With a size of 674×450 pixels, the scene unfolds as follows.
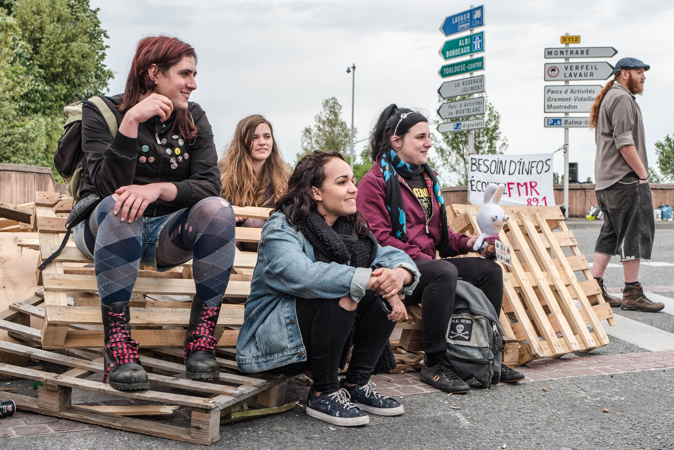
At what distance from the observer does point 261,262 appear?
3107 millimetres

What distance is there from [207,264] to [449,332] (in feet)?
4.90

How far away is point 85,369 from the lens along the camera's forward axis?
3.08 metres

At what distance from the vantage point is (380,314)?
3.09 m

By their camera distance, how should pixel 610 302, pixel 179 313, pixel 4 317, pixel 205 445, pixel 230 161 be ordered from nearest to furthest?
pixel 205 445 → pixel 179 313 → pixel 4 317 → pixel 230 161 → pixel 610 302

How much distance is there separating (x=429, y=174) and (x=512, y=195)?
7.65 metres

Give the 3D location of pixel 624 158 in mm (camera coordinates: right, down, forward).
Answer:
(2620, -607, 5922)

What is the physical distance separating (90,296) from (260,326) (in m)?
0.93

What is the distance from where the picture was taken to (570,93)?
55.9 feet

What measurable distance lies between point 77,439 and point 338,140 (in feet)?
156

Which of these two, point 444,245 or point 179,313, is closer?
point 179,313

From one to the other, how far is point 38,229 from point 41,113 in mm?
27275

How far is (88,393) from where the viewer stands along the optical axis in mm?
3432

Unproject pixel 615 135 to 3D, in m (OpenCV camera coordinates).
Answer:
(2.55, -0.82, 5.96)

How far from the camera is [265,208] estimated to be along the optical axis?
15.5 ft

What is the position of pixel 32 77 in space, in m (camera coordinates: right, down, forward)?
(-10.82, -5.24, 23.08)

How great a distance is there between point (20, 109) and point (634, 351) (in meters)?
26.5

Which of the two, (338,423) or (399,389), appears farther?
(399,389)

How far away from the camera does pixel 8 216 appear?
14.3 ft

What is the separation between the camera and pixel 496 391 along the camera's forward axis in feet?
11.9

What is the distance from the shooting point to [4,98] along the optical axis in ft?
66.4

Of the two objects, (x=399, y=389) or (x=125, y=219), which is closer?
(x=125, y=219)

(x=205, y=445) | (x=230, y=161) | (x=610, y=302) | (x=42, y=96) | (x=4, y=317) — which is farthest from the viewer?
(x=42, y=96)
